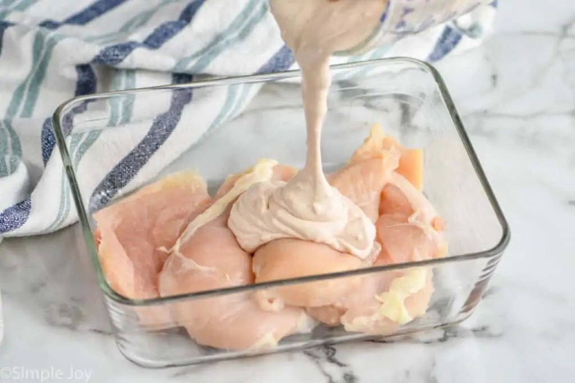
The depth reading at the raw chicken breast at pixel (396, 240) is 65 cm.
